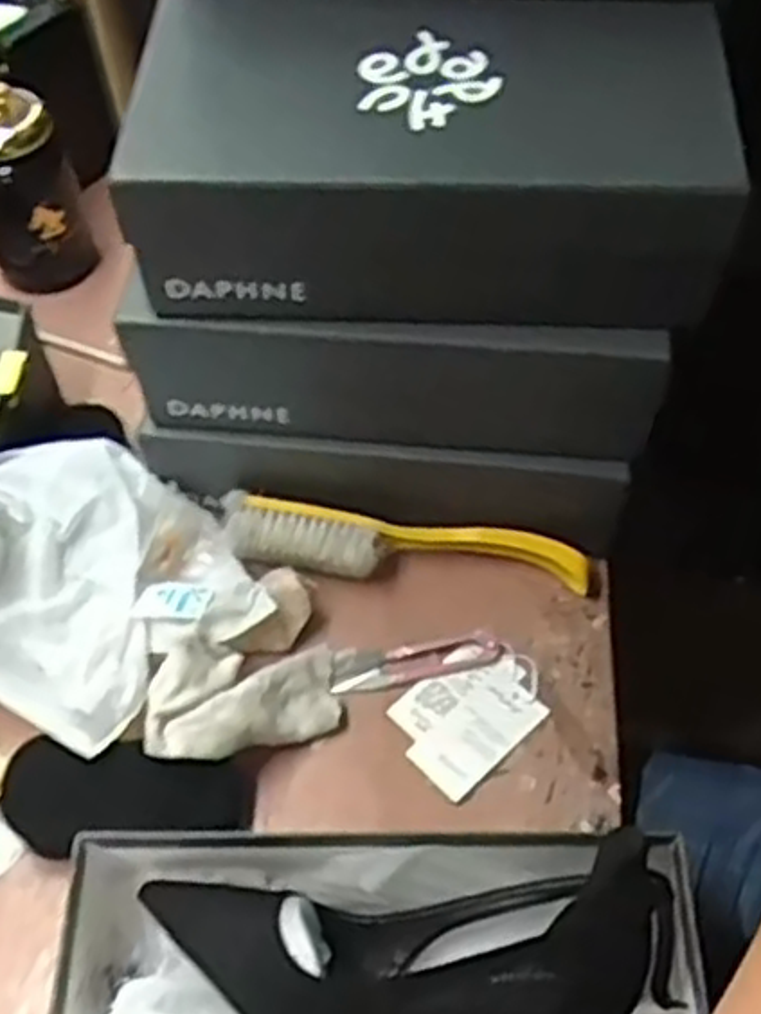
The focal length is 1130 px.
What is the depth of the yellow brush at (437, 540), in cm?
71.0
